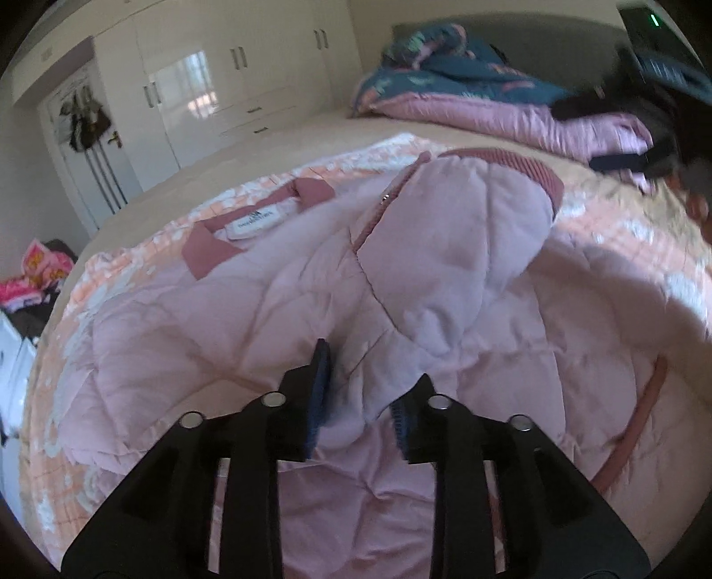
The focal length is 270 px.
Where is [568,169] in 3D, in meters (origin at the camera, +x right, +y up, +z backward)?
(0.455, 0.247, -0.418)

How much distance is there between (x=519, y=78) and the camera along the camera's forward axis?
1.967 ft

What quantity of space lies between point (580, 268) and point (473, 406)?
0.542 feet

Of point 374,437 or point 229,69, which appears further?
point 229,69

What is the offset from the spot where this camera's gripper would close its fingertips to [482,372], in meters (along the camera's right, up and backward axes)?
(0.080, -0.021, -0.024)

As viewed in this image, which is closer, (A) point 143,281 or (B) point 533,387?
(B) point 533,387

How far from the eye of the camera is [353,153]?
601 mm

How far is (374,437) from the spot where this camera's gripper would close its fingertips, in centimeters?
5.4

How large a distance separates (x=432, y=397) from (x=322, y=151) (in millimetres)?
745

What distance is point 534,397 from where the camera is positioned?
5.13 inches

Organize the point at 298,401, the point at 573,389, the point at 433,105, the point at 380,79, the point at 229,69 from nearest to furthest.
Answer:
1. the point at 298,401
2. the point at 573,389
3. the point at 433,105
4. the point at 380,79
5. the point at 229,69

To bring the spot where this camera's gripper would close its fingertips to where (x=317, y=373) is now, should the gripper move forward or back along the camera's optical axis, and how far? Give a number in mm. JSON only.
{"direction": "back", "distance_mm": 36}

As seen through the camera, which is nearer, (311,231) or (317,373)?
(317,373)

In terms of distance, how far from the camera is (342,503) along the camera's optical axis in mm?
110

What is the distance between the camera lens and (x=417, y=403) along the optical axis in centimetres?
8.2

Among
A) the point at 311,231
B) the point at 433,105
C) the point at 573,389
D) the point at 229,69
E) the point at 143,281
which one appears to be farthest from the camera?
the point at 229,69

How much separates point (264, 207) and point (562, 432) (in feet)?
1.430

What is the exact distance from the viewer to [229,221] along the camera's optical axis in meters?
0.383

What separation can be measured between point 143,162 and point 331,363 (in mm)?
2595

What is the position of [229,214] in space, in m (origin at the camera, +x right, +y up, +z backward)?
(-0.201, 0.111, -0.396)

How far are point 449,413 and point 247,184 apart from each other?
0.592 meters

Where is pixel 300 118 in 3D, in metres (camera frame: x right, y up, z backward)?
(-0.523, 1.564, -2.216)

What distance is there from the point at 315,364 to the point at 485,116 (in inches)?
31.85

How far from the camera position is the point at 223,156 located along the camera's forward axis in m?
1.066

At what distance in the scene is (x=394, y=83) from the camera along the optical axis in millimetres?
865

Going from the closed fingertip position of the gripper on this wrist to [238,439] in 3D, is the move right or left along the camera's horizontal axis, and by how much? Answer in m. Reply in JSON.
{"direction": "left", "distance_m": 0.032}

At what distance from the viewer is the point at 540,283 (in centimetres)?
19.2
